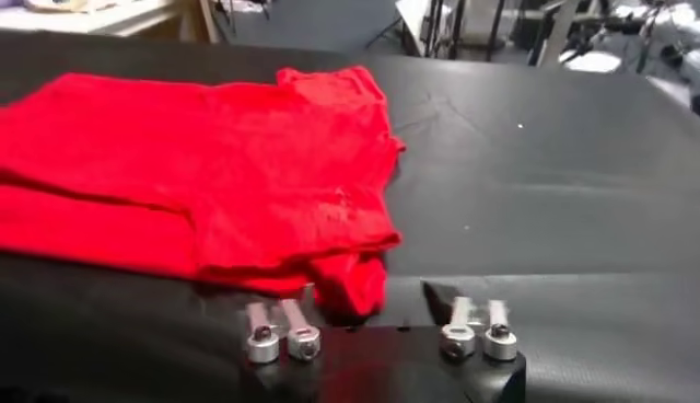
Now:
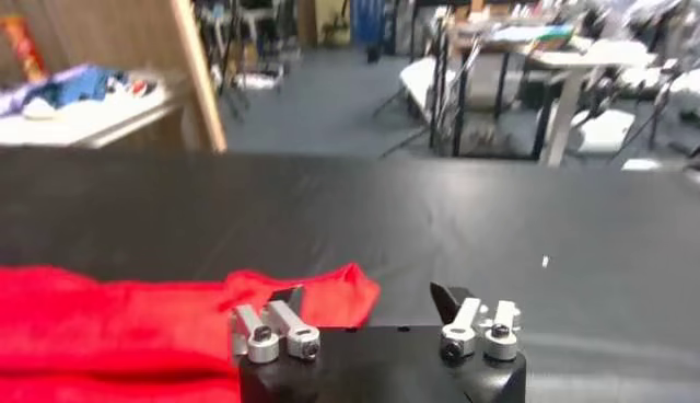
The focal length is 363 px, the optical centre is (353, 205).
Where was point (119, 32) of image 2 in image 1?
out of view
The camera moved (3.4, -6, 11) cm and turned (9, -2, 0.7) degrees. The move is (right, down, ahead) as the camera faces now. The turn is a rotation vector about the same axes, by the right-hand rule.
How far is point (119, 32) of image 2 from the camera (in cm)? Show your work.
Same point in image 1: out of view, so can't triangulate
Estimated depth: about 133.9 cm
